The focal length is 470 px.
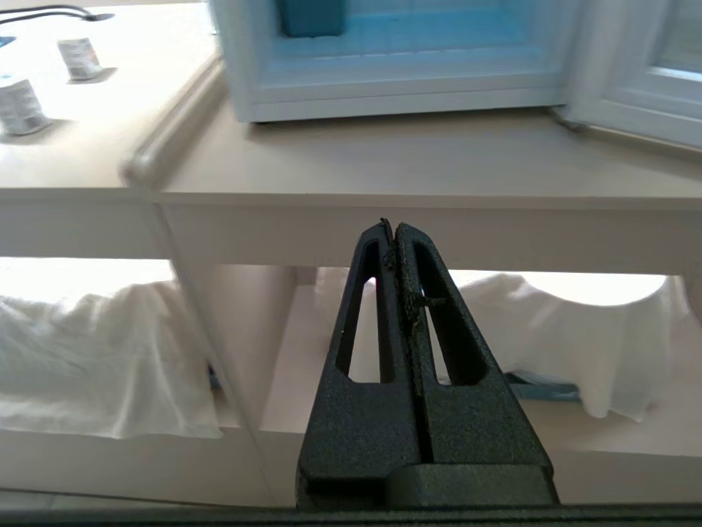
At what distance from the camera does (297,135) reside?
0.53 meters

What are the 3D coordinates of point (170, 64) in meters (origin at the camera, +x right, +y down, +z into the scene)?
(-0.273, -0.301, 0.719)

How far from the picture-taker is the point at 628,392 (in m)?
0.75

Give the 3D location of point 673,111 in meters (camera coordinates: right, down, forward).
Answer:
(0.294, -0.138, 0.428)

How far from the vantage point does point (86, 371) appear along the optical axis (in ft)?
2.76

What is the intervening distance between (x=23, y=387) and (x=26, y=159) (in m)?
0.55

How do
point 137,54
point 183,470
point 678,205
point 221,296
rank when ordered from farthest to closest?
point 183,470 → point 137,54 → point 221,296 → point 678,205

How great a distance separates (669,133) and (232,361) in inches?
23.49

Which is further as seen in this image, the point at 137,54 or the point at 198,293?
the point at 137,54

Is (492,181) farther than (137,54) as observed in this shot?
No

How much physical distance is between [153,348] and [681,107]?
2.546 feet

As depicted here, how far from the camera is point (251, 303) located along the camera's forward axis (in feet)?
2.48

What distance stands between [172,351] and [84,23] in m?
0.66

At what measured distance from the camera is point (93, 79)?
2.266 ft

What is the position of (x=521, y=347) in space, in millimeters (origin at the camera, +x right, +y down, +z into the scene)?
(261, 128, 723)

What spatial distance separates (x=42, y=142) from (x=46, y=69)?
275 millimetres

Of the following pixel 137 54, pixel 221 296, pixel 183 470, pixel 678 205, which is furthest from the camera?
pixel 183 470

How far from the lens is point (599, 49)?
1.399 ft

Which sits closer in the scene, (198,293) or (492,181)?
(492,181)

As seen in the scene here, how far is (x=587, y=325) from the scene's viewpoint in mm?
671

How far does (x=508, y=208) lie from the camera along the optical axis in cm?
43.5

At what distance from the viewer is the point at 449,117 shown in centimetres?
53.5

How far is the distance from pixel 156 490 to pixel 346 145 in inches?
37.05
